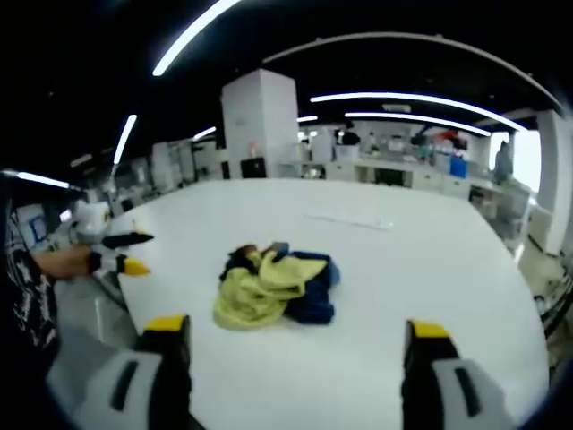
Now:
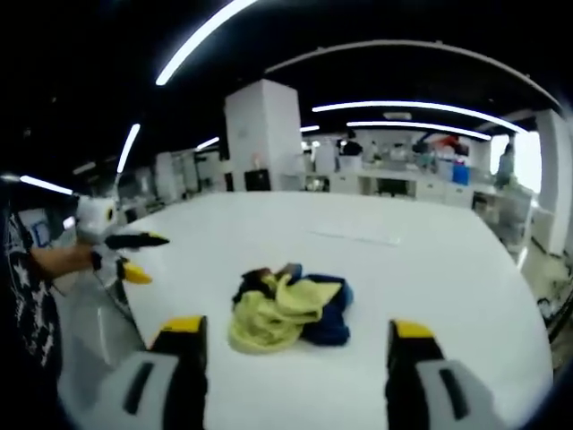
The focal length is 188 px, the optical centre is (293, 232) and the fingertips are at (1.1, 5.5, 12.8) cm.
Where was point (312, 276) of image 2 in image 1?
[296, 253]
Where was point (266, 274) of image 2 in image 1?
[251, 251]
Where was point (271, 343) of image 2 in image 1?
[255, 319]
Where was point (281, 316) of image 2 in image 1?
[264, 291]
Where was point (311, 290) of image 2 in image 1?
[294, 266]
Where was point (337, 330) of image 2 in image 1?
[321, 307]
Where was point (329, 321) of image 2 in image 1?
[313, 297]
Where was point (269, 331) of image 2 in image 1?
[253, 307]
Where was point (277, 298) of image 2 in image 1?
[260, 273]
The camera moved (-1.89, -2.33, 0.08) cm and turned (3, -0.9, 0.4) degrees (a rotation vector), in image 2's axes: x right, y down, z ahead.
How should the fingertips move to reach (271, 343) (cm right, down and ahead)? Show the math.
Same point in image 1: (255, 319)
Lens distortion: too large to triangulate
Depth ~ 24.4 cm
Right of the camera ~ -3.3 cm
Down from the camera ~ 16.5 cm
From the fingertips = (right, down, depth) - fingertips = (-3.3, 16.5, 24.4) - (1.1, 5.5, 12.8) = (-4.4, 11.0, 11.6) cm
Between the fingers? no
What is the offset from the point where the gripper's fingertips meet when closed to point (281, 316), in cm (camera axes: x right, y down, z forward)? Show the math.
Same point in image 1: (264, 291)
Lens distortion: small
With the camera's turn undone = (264, 291) rotated by (-3, 0.9, -0.4) degrees = (267, 302)
Parallax in x = 267 - 281 = -14 px
Pixels from centre = 267 - 293 = -26 px
Depth = (focal length * move right - pixels from centre * move ahead) / parallax = (188 * (-1.89) - (-26) * 0.08) / (-14) = (-355.32 - (-2.08)) / (-14) = -353.24 / (-14) = 25.2 cm
Right of the camera ~ -1.7 cm
Down from the camera ~ 12.1 cm
From the fingertips = (right, down, depth) - fingertips = (-1.7, 12.1, 25.2) - (1.1, 5.5, 12.8) = (-2.8, 6.6, 12.4) cm
Between the fingers? no
